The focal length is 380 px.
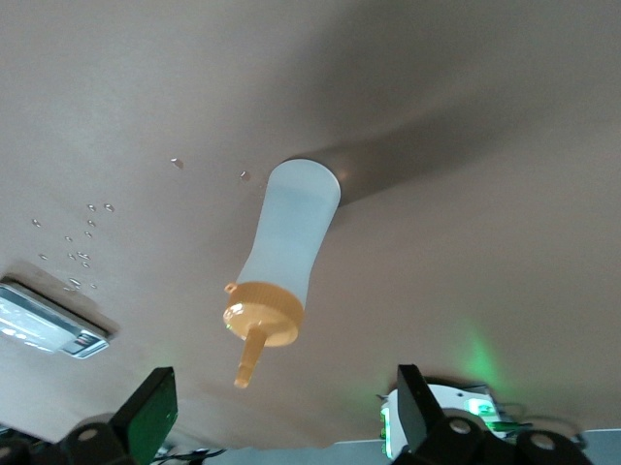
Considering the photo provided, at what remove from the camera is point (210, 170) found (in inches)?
14.85

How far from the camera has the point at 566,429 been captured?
2.054 ft

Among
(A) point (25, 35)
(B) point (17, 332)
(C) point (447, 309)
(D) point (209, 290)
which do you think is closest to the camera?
(A) point (25, 35)

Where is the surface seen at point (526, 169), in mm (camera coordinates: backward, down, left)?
(-314, -55, -180)

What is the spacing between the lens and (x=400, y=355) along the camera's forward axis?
0.555m

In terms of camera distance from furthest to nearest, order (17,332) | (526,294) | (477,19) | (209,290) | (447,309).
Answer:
(17,332)
(209,290)
(447,309)
(526,294)
(477,19)

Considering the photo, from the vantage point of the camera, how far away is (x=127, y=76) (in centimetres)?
32.1

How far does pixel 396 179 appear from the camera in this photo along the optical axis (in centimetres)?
34.5

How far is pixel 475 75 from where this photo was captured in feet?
0.887

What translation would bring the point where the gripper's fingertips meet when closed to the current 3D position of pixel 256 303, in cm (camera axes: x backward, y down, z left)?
(-8.1, -1.4, 2.6)

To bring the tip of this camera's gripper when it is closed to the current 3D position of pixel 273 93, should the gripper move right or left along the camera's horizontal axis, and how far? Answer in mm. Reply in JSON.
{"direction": "left", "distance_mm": 22}

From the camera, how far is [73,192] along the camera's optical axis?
438 millimetres

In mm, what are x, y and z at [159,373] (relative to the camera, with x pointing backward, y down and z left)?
(-140, 52, 58)

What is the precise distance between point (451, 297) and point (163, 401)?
37.9 cm

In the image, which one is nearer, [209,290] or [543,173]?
[543,173]

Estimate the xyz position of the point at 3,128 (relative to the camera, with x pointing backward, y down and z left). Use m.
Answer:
(-0.389, -0.111, 0.323)

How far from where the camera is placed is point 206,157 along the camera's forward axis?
0.366m

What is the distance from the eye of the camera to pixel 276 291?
254 millimetres

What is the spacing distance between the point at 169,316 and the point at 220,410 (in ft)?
1.290

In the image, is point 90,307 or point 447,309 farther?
point 90,307

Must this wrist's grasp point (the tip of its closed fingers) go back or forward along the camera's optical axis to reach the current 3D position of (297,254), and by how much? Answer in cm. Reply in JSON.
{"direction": "forward", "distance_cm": 12.1}

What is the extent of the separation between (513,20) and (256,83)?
189 mm

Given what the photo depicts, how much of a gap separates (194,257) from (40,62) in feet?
0.829

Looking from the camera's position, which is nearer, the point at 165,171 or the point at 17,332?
the point at 165,171

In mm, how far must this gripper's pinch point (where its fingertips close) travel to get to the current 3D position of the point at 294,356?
479

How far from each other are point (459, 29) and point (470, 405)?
20.63 inches

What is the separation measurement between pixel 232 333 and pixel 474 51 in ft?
1.671
